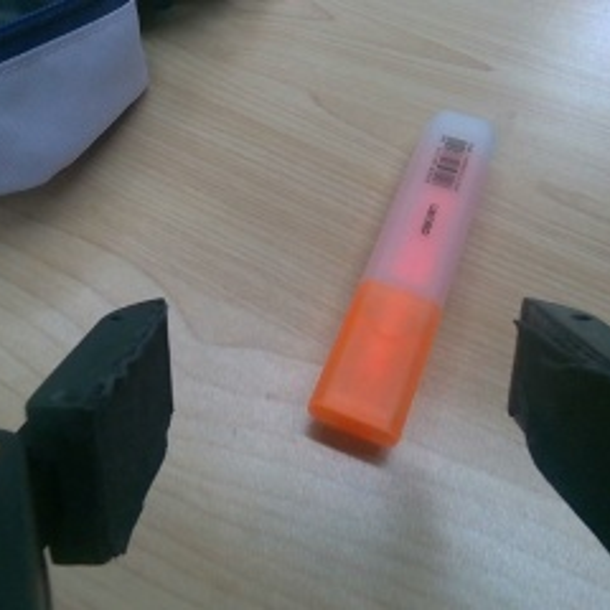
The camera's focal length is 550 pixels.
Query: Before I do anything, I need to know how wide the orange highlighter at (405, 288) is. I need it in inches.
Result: 0.9 inches
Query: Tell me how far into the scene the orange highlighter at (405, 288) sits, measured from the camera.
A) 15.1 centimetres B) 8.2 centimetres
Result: A) 15.1 centimetres
